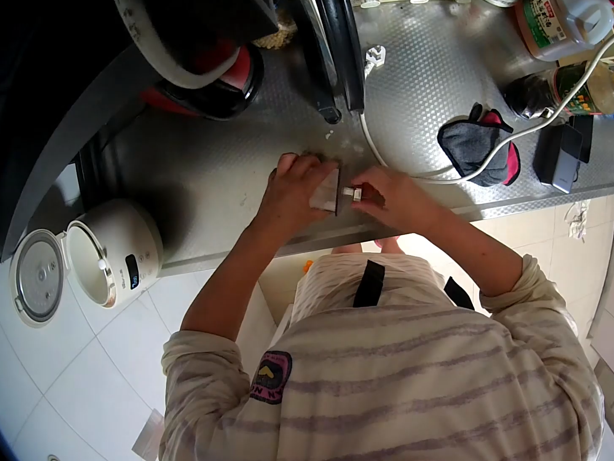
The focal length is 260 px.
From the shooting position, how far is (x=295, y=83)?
395 millimetres

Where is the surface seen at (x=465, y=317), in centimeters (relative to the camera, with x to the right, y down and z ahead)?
(15.8, 8.9, 21.7)

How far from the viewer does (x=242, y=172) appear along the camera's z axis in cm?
46.4

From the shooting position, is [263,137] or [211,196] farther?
[211,196]

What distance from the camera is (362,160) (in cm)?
40.9

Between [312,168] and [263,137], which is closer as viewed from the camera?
[312,168]

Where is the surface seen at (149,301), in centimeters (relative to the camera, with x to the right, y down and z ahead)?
(-50.7, 21.5, 69.3)

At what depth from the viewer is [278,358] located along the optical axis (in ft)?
0.763

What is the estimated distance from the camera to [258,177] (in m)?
0.460

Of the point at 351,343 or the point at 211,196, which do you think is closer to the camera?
the point at 351,343

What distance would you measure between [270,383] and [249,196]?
34.5 cm

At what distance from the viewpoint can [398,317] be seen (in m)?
0.241

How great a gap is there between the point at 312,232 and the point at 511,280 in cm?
34.4

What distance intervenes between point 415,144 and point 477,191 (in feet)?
1.174

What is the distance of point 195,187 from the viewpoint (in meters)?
0.489

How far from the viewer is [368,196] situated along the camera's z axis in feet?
1.168

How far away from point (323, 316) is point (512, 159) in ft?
1.355

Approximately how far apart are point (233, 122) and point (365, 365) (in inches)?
17.10

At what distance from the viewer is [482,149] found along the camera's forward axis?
334mm

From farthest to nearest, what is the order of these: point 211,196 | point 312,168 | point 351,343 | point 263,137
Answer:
point 211,196
point 263,137
point 312,168
point 351,343

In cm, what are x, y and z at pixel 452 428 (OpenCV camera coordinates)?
(10.2, 15.2, 13.0)

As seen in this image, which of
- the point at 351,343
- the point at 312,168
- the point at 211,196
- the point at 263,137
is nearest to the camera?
the point at 351,343

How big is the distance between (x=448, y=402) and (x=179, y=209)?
56.3 cm
